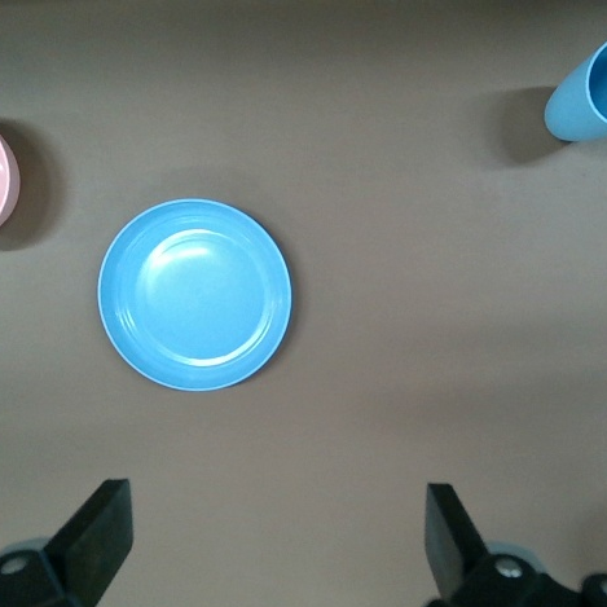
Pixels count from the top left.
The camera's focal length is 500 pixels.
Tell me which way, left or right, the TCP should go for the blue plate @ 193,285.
left
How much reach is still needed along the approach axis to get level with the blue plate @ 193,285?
14.9 in
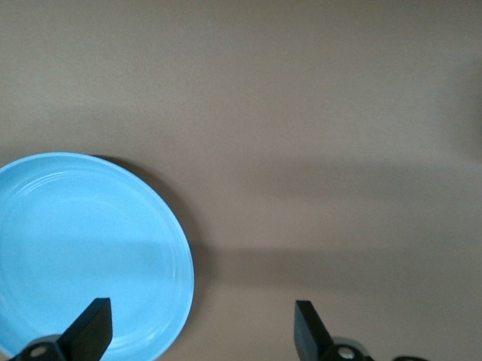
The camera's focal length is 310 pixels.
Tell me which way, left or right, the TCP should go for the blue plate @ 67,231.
left
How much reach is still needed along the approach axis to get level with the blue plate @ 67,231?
4.2 in
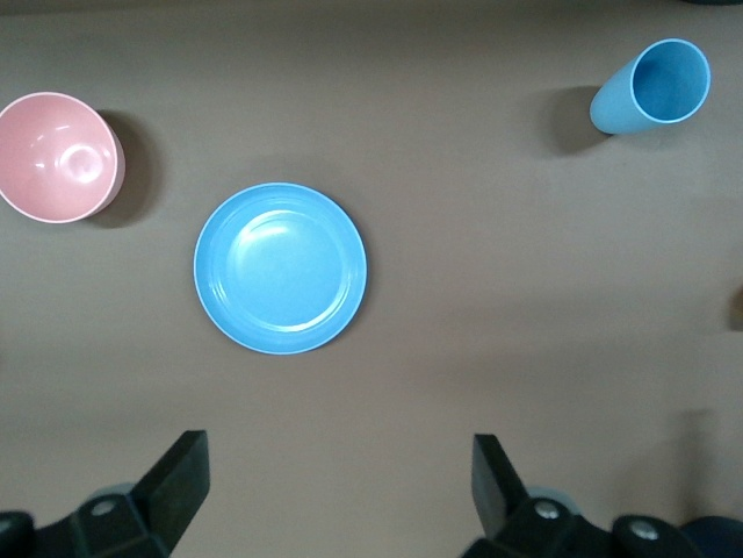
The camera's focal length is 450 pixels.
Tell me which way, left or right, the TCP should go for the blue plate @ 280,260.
left
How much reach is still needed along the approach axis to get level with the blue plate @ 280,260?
15.0 in
